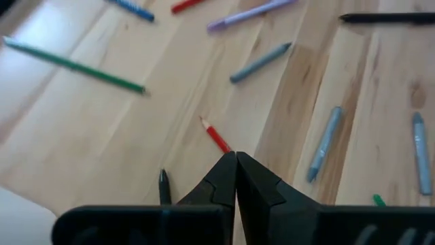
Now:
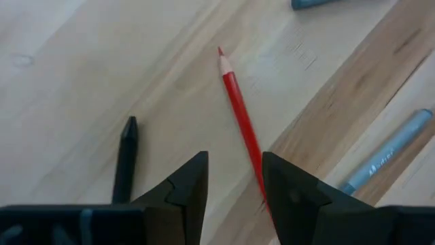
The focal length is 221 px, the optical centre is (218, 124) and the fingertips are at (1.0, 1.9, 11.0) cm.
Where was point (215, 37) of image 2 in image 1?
[195, 111]
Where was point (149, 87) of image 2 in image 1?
[168, 149]
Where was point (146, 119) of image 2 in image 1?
[171, 168]
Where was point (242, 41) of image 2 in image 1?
[211, 109]
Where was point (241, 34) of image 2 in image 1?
[209, 105]
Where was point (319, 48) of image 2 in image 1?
[255, 98]
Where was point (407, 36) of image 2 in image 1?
[305, 70]
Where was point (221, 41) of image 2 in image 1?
[200, 112]
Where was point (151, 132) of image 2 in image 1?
[175, 175]
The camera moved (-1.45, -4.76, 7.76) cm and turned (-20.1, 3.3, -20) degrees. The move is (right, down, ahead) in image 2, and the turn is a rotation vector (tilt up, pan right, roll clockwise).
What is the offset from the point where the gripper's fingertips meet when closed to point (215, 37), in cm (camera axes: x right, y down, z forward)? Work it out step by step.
In image 1: (195, 111)
Lens distortion: small
Without the rotation = (195, 111) rotated by (20.1, -3.3, 20) degrees = (200, 19)
Disparity in y = 19 - 37 = -18 px
Pixels from centre = 19 - 124 = -105 px
Depth = (focal length * move down - pixels from centre * move ahead) / disparity = (221 * (-4.76) - (-105) * 7.76) / (-18) = (-1051.96 - (-814.8)) / (-18) = -237.16 / (-18) = 13.2 cm
Right of the camera = (x - centre x) * depth / focal length = (215 - 218) * 13.2 / 221 = -0.2 cm
Down from the camera = (y - centre y) * depth / focal length = (37 - 124) * 13.2 / 221 = -5.2 cm
Offset = (right, down, depth) - fingertips = (-0.2, -5.2, 13.2) - (1.0, 1.9, 11.0) = (-1.2, -7.1, 2.2) cm
Between the fingers? no
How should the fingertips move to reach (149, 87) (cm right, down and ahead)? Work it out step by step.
In image 1: (168, 149)
Lens distortion: small
Without the rotation = (168, 149) rotated by (20.1, -3.3, 20) degrees = (161, 49)
Disparity in y = 49 - 87 = -38 px
Pixels from centre = 49 - 124 = -75 px
Depth = (focal length * move down - pixels from centre * move ahead) / disparity = (221 * (-4.76) - (-75) * 7.76) / (-38) = (-1051.96 - (-582)) / (-38) = -469.96 / (-38) = 12.4 cm
Right of the camera = (x - centre x) * depth / focal length = (149 - 218) * 12.4 / 221 = -3.9 cm
Down from the camera = (y - centre y) * depth / focal length = (87 - 124) * 12.4 / 221 = -2.1 cm
Offset = (right, down, depth) - fingertips = (-3.9, -2.1, 12.4) - (1.0, 1.9, 11.0) = (-4.9, -4.0, 1.4) cm
Between the fingers? no
